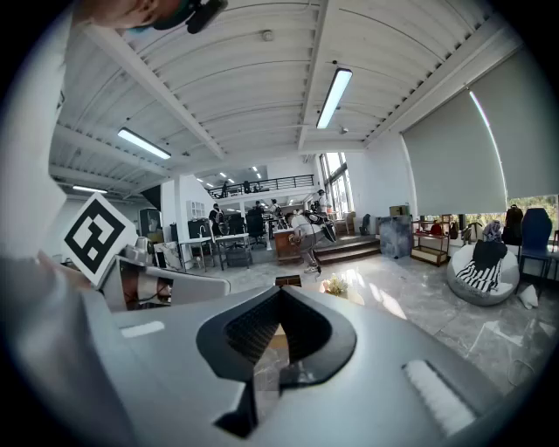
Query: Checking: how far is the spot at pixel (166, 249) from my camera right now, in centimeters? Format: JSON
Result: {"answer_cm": 272.3}
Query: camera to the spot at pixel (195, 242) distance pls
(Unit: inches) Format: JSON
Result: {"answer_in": 114.1}
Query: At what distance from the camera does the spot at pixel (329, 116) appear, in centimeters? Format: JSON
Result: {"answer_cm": 165.1}
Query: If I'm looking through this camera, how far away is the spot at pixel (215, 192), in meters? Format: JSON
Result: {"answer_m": 4.413}
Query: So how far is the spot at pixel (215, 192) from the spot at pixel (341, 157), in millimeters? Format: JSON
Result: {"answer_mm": 4719}
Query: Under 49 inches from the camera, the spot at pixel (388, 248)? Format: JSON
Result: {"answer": false}
